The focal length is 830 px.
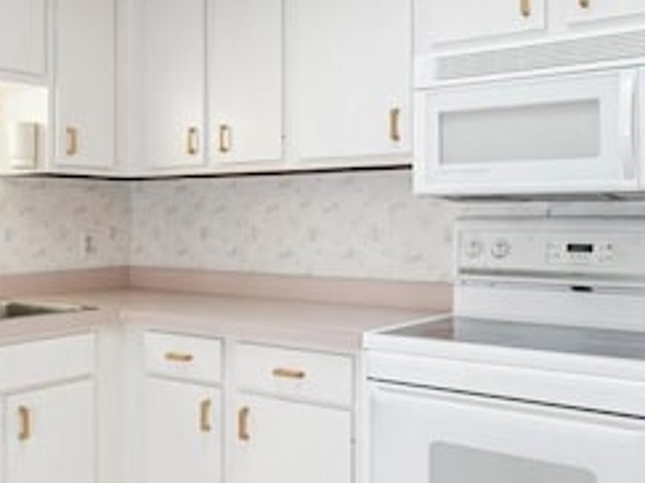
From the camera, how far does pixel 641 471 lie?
1897 mm

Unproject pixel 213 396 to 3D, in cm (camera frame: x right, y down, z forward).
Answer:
(-35, 49, 263)

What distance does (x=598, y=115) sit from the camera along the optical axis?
85.4 inches

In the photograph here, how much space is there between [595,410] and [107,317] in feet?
5.16

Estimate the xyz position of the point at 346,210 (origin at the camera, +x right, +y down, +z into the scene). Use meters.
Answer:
(0.08, -0.11, 3.07)

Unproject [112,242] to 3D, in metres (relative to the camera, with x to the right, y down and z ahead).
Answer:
(-0.94, 0.00, 3.61)

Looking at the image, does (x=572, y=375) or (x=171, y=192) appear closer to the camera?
(x=572, y=375)

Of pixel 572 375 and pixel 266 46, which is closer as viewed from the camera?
pixel 572 375

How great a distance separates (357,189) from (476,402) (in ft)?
3.74

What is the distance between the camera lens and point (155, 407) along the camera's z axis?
2.77 m

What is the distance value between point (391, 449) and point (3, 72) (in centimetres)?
176

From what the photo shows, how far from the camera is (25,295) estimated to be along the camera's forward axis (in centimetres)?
317

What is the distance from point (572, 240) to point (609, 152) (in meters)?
0.43

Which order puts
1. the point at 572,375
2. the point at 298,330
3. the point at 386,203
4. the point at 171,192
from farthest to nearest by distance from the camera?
the point at 171,192, the point at 386,203, the point at 298,330, the point at 572,375

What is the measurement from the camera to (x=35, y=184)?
3250 mm

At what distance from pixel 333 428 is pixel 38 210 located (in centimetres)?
160

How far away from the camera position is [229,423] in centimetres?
260

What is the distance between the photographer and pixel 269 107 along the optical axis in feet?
9.35

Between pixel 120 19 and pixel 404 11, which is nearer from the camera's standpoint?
pixel 404 11

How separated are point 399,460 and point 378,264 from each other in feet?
3.02

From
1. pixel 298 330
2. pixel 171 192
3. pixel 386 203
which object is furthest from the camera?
pixel 171 192

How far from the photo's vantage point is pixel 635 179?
2.12m

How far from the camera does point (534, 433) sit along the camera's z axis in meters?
2.02
